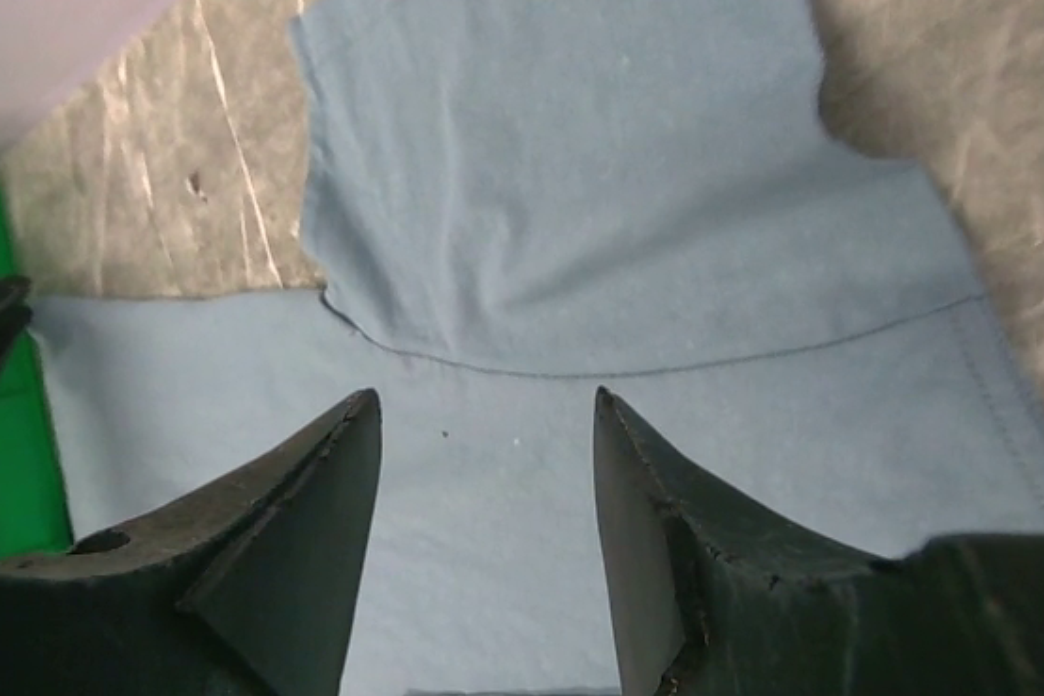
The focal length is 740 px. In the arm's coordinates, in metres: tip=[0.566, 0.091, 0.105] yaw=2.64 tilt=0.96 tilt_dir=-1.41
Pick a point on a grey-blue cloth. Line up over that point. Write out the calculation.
Grey-blue cloth: at (577, 185)
Where the gripper would land: (689, 342)
Error right in the picture ≈ -0.038 m
Error up in the picture ≈ 0.044 m
Picture right, in the arm's axes = (cos(yaw), sin(yaw)) = (cos(2.64), sin(2.64)) = (-0.877, 0.481)
Picture up, in the arm's axes = (-sin(yaw), cos(yaw)) = (-0.481, -0.877)
Move = error right * picture right + error up * picture up = -0.038 * (-0.877, 0.481) + 0.044 * (-0.481, -0.877) = (0.012, -0.057) m
Goal = tip + move = (0.566, 0.091) + (0.012, -0.057) = (0.578, 0.034) m
Distance to move = sqrt(0.012^2 + (-0.057)^2) = 0.058 m
Lined up before the move (within 0.02 m)? 0.058 >= 0.02, so no
